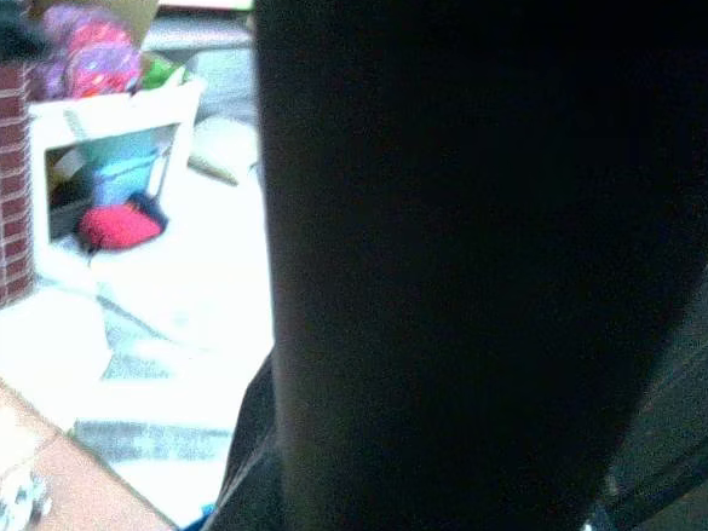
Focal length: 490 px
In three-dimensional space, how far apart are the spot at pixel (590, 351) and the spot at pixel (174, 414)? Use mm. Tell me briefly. That's roughly 1038 millimeters.
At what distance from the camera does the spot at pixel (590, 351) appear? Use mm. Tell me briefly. Around 55 millimeters.
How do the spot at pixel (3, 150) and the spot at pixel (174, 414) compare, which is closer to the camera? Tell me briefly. The closer one is the spot at pixel (3, 150).
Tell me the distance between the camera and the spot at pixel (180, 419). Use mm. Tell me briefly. I'd estimate 972 millimeters.
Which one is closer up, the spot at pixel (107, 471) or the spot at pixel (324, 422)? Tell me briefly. The closer one is the spot at pixel (324, 422).
